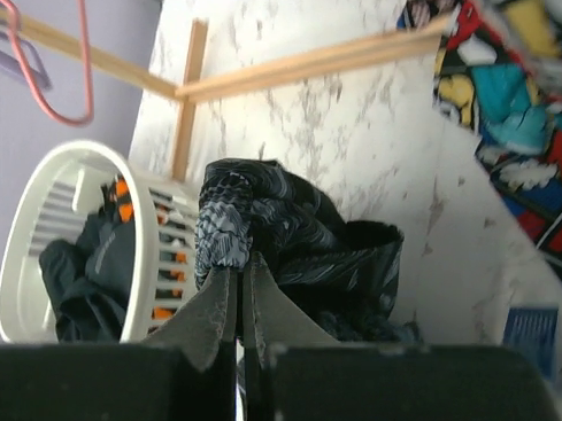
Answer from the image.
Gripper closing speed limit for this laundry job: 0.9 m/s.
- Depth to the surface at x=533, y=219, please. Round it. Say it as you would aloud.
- Forty centimetres
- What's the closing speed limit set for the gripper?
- 0.9 m/s
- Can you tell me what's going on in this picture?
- A gripper has hold of a dark patterned cloth above a pale surface, with a white basket of dark fabric on the left, wooden strips behind and a colorful patterned fabric on the right.
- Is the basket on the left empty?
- No, there is dark fabric inside it.
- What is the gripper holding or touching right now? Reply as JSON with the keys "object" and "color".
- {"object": "piece of fabric", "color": "black and grey"}
